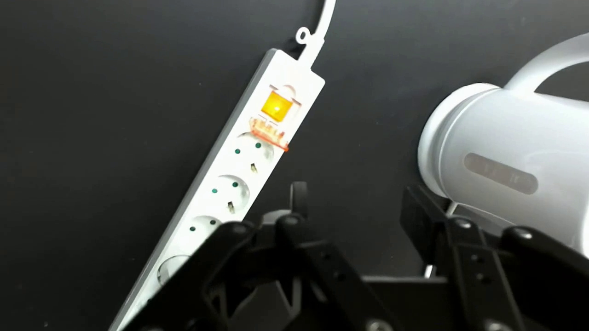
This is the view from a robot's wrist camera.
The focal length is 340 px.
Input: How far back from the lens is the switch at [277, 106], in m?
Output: Around 0.277 metres
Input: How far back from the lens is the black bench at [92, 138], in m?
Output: Around 0.281 metres
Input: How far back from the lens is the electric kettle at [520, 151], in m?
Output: Around 0.268 metres
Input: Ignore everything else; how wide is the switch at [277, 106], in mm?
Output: Around 20 millimetres
